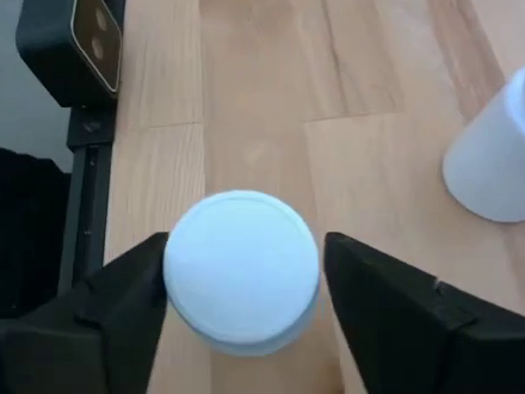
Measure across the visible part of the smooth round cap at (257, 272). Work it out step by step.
Physical size ≈ 3.4 cm
Endpoints: (164, 272), (319, 272)
Size in the image = 319 − 164 = 155 px
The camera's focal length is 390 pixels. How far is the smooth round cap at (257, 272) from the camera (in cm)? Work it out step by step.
Distance = focal length × physical size / size in the image = 390 × 3.4 / 155 = 8.6 cm
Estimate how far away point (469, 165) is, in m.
0.138
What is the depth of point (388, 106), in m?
0.174
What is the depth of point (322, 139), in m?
0.172
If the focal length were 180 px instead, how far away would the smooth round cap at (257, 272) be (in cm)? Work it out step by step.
Distance = focal length × physical size / size in the image = 180 × 3.4 / 155 = 3.9 cm
